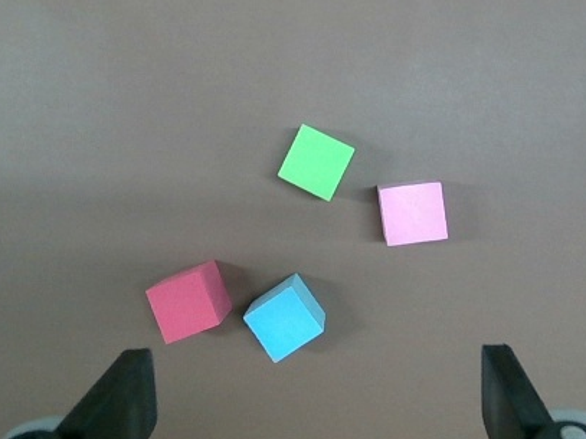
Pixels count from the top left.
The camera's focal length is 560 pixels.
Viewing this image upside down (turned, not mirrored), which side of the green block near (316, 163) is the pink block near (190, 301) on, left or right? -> Right
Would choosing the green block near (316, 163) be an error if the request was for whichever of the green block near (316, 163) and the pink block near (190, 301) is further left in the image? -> Yes
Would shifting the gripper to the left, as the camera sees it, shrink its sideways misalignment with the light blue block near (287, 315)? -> Yes
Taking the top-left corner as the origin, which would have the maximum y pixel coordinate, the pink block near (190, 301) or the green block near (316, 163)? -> The pink block
